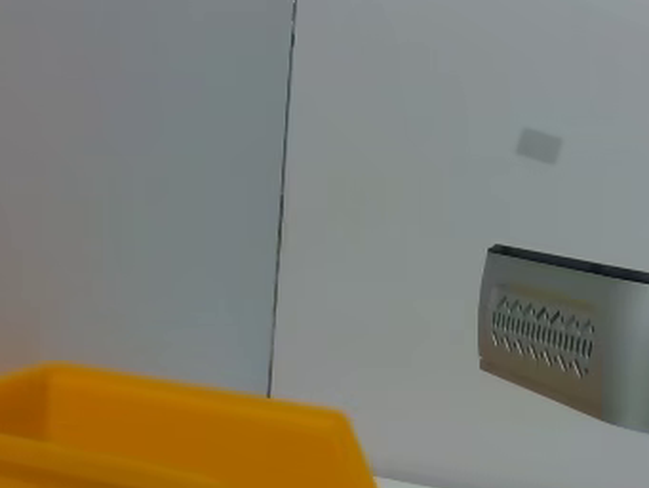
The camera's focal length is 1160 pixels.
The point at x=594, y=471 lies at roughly 0.838 m from the camera.
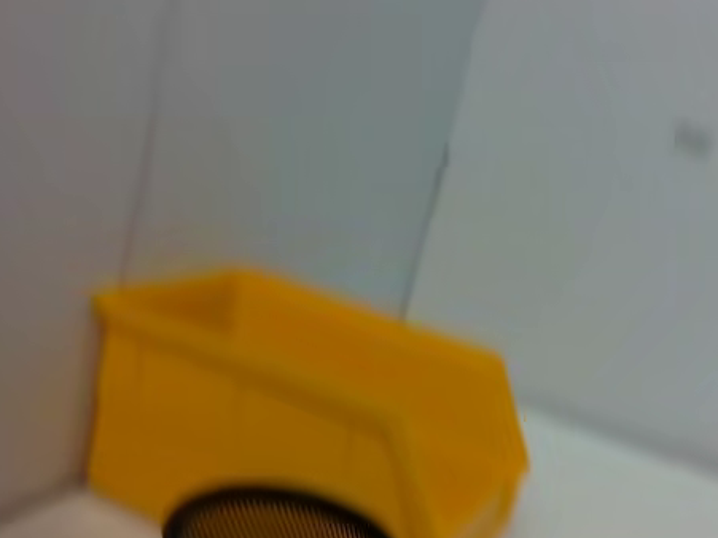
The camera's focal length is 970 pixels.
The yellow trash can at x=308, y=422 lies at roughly 0.457 m from the camera.
